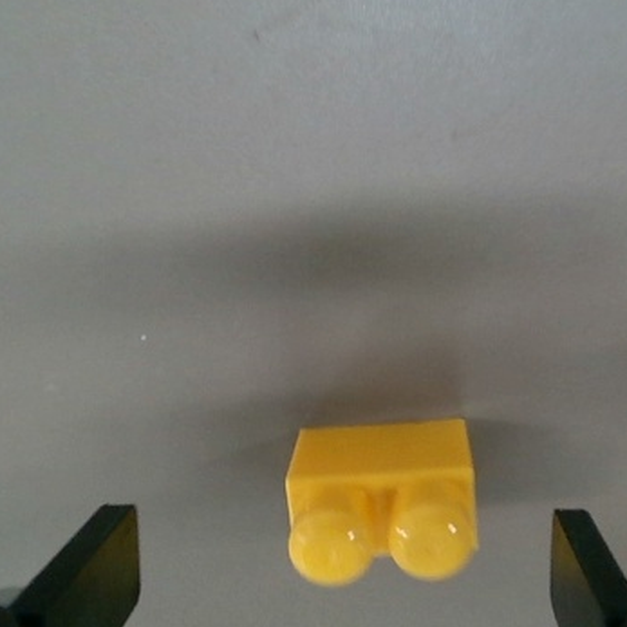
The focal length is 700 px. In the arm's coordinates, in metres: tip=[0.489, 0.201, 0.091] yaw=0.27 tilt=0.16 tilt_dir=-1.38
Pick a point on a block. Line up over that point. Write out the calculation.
Block: at (373, 490)
Spot straight below the gripper: (367, 364)
Error right in the picture ≈ 0.003 m
Error up in the picture ≈ -0.028 m
Picture right, in the arm's axes = (cos(yaw), sin(yaw)) = (cos(0.27), sin(0.27)) = (0.964, 0.267)
Picture up, in the arm's axes = (-sin(yaw), cos(yaw)) = (-0.267, 0.964)
Move = error right · picture right + error up · picture up = 0.003 · (0.964, 0.267) + (-0.028) · (-0.267, 0.964) = (0.010, -0.026) m
Goal = tip + move = (0.489, 0.201) + (0.010, -0.026) = (0.499, 0.175) m
Length of the move = √(0.010² + (-0.026)²) = 0.028 m
Lined up before the move (within 0.02 m)? 0.028 ≥ 0.02, so no
